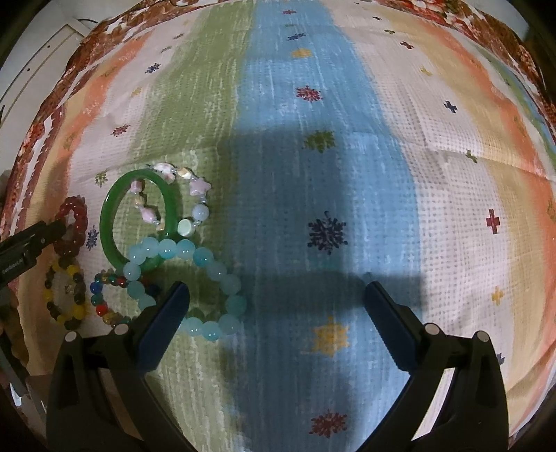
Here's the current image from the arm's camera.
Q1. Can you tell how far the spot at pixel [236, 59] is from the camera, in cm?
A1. 17.1

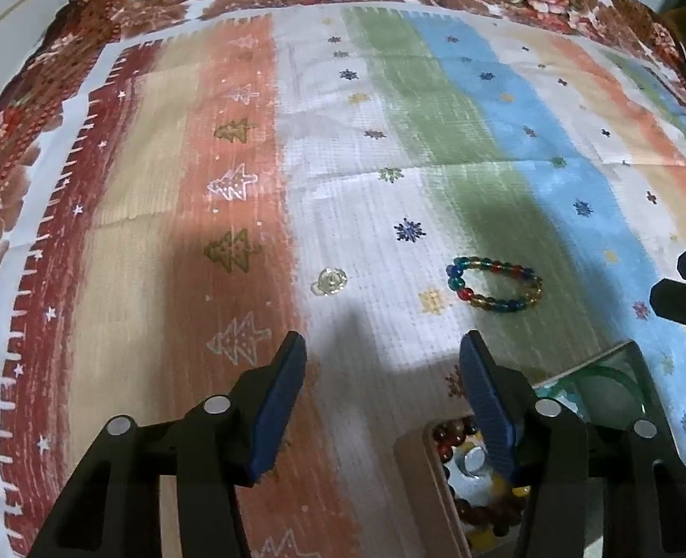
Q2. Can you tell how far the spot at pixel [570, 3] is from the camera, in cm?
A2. 58.2

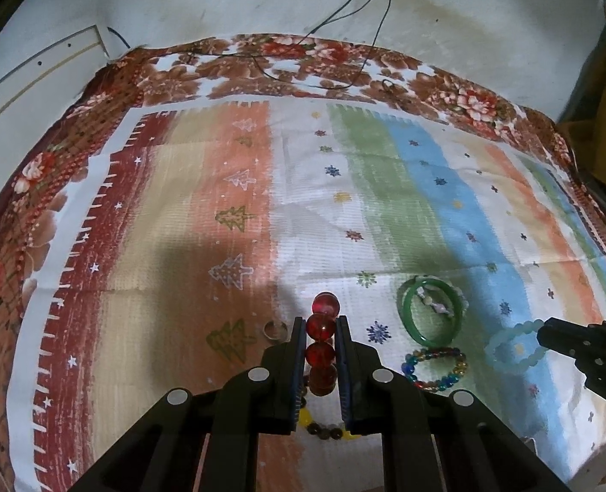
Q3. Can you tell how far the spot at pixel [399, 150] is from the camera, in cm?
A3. 43.3

